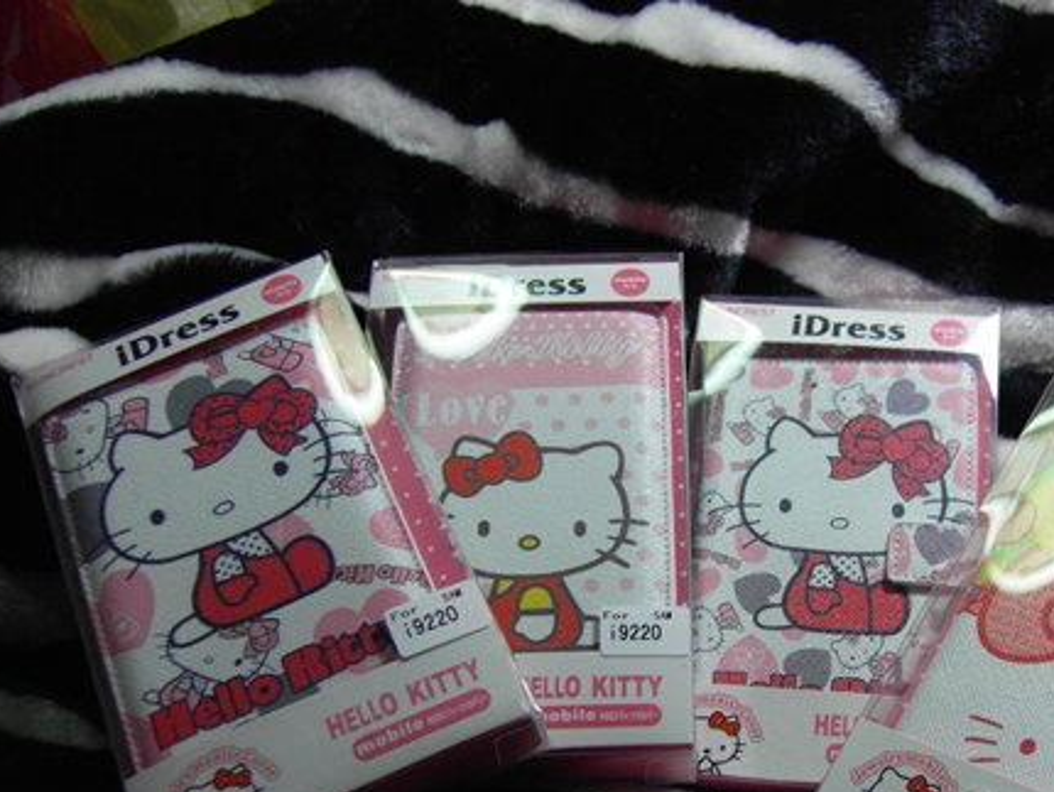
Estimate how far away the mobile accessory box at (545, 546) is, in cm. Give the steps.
Endpoints: (545, 257), (558, 768)
Actual span ≈ 16.1 cm
Apparent span = sqrt((558 - 545)^2 + (768 - 257)^2) = 511 px
Focal length ≈ 1190 px
Depth = focal length * actual span / apparent span = 1190 * 16.1 / 511 = 37.5 cm
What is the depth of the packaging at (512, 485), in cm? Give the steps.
Endpoints: (548, 257), (561, 769)
Actual span ≈ 16.2 cm
Apparent span = sqrt((561 - 548)^2 + (769 - 257)^2) = 512 px
Depth = focal length * actual span / apparent span = 1190 * 16.2 / 512 = 37.7 cm
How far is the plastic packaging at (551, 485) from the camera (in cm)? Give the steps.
Endpoints: (548, 257), (561, 769)
Actual span ≈ 16.2 cm
Apparent span = sqrt((561 - 548)^2 + (769 - 257)^2) = 512 px
Depth = focal length * actual span / apparent span = 1190 * 16.2 / 512 = 37.7 cm
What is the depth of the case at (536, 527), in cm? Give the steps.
Endpoints: (553, 255), (566, 773)
Actual span ≈ 16.4 cm
Apparent span = sqrt((566 - 553)^2 + (773 - 255)^2) = 518 px
Depth = focal length * actual span / apparent span = 1190 * 16.4 / 518 = 37.7 cm
